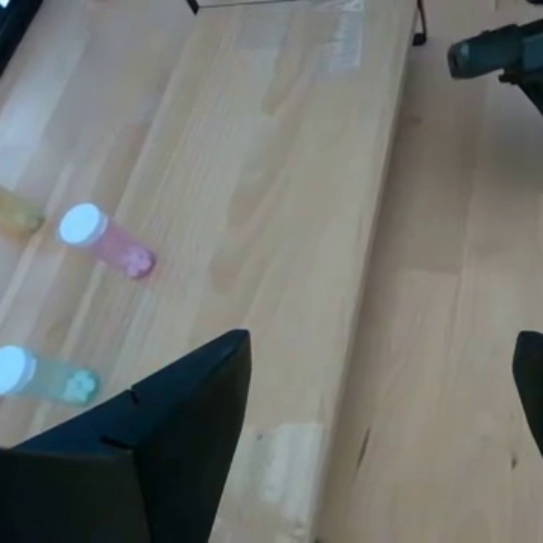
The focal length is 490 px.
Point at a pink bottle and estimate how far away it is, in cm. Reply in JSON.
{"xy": [88, 231], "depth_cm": 28.2}
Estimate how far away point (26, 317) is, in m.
0.403
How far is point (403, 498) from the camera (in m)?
0.286
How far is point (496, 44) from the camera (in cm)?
27.2
